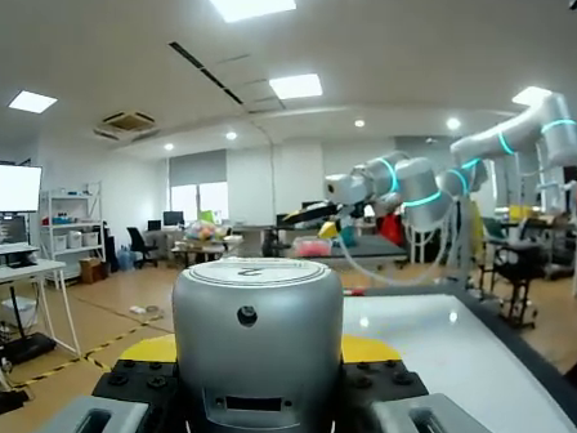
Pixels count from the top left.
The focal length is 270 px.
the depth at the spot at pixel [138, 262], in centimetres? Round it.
488 centimetres
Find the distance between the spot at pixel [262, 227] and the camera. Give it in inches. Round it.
198 inches
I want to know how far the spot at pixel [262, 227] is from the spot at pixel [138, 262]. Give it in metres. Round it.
2.65 metres
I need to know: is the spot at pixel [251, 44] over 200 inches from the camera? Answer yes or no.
no
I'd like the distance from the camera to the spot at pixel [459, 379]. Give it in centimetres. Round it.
31 centimetres
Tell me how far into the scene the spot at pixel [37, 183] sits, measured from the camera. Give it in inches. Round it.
56 inches
